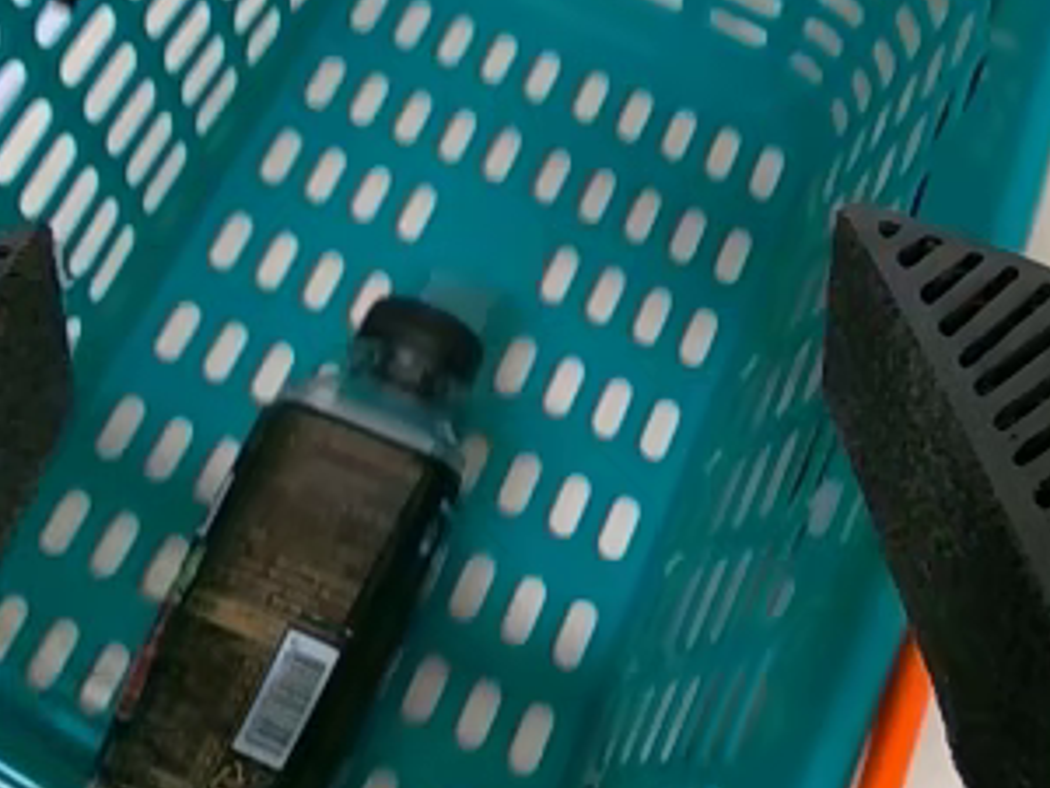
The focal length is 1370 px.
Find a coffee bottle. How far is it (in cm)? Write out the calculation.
Location: (274, 611)
Edge pixels: (209, 527), (407, 623)
Span in pixels = √((407 − 209)² + (623 − 527)²) = 220 px
Actual span ≈ 6.0 cm
Depth = focal length × actual span / span in pixels = 1370 × 6.0 / 220 = 37.4 cm
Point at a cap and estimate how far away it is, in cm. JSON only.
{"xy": [414, 344], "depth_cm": 40.8}
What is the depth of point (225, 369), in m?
0.451
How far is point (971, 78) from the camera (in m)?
0.340
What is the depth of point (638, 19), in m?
0.503
